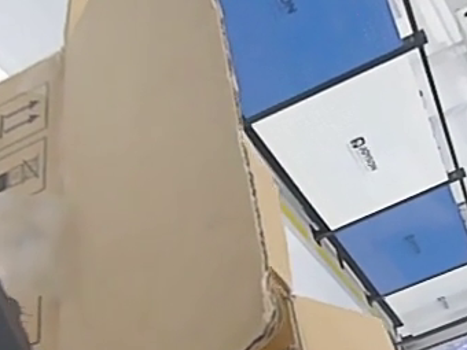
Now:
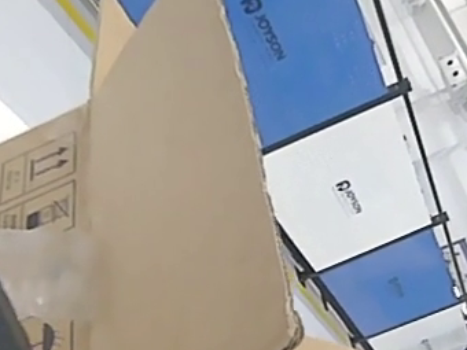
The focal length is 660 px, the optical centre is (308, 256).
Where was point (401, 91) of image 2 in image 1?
[416, 43]
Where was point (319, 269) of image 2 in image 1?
[334, 227]
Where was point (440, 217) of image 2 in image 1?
[456, 173]
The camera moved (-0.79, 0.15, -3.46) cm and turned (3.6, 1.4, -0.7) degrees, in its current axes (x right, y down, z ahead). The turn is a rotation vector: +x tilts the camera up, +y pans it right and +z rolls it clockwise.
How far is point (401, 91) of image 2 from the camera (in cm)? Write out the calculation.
In image 1: (416, 43)
Lens distortion: small
Corrected for the turn = (416, 43) rotated by (-3.6, -1.4, 0.7) degrees = (400, 90)
Disparity in x = 400 - 401 = -1 px, too small to triangulate
Depth by eye ≈ 340.1 cm
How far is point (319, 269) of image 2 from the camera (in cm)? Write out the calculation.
In image 1: (334, 227)
Lens distortion: small
Corrected for the turn = (334, 227) rotated by (-3.6, -1.4, 0.7) degrees = (318, 269)
Disparity in x = 318 - 319 = -1 px, too small to triangulate
Depth by eye ≈ 451.4 cm
